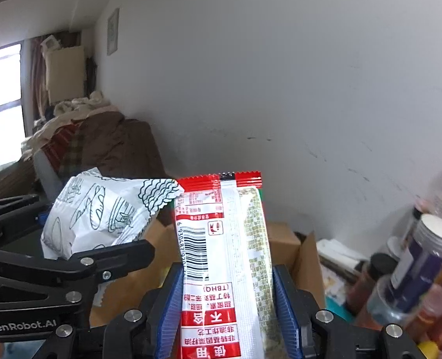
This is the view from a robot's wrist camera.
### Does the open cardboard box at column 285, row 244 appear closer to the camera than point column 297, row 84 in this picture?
yes

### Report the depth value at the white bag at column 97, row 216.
approximately 11.6 cm

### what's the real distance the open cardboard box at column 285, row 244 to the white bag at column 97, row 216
approximately 32.1 cm

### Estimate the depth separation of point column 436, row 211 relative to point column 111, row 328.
approximately 16.9 cm

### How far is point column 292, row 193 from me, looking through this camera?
approximately 59.1 cm

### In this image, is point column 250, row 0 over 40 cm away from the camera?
yes

